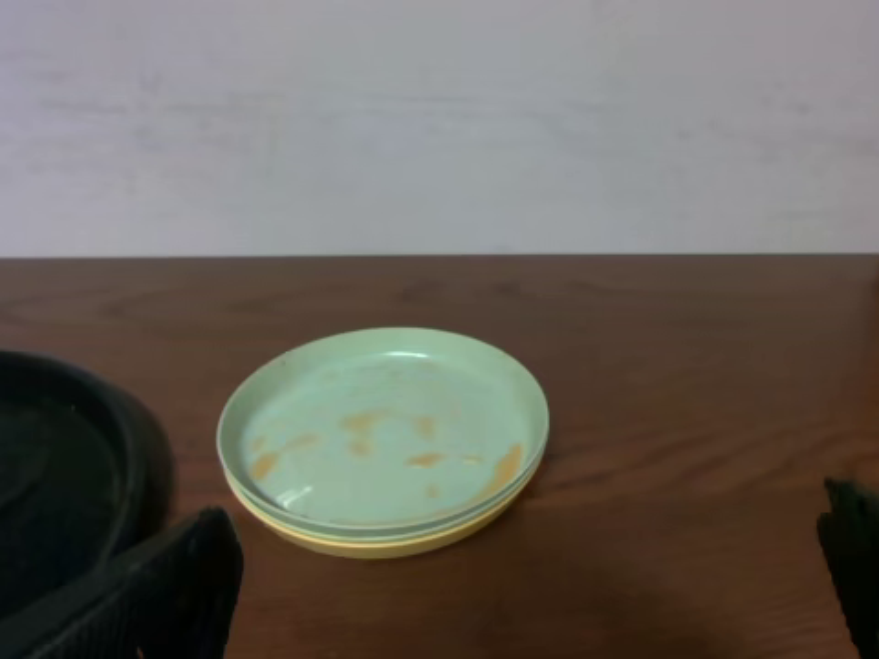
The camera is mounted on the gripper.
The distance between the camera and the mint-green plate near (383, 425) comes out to 0.357m.
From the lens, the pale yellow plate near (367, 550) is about 0.279m away.
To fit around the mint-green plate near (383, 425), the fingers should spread 0.178m.
